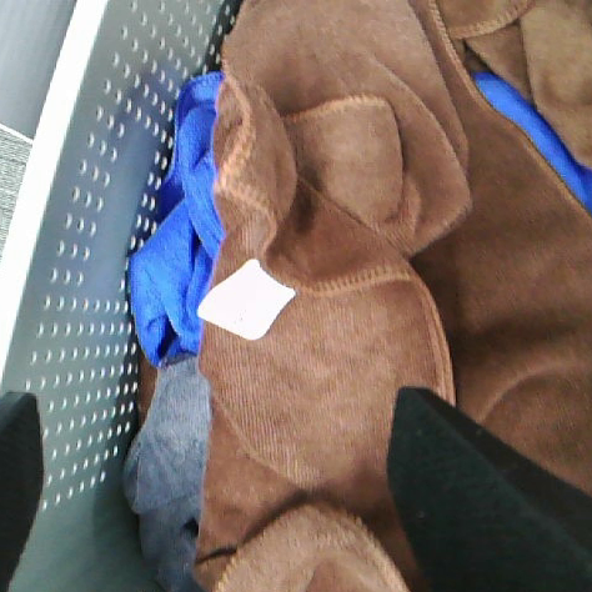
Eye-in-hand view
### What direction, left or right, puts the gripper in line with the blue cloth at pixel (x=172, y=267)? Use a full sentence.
To reach the blue cloth at pixel (x=172, y=267), the hand has to go left.

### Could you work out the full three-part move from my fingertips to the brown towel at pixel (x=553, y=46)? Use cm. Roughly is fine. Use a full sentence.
To land the fingertips on the brown towel at pixel (x=553, y=46), translate the gripper 14 cm to the right, 7 cm up and 17 cm forward.

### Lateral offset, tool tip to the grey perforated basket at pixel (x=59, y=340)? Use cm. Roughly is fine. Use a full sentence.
The left/right displacement of the grey perforated basket relative to the tool tip is 6 cm to the left.

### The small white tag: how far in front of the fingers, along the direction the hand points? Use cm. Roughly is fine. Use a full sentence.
For the fingertips to be even with the small white tag, the arm must advance 11 cm.

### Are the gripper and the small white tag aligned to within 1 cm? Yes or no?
no

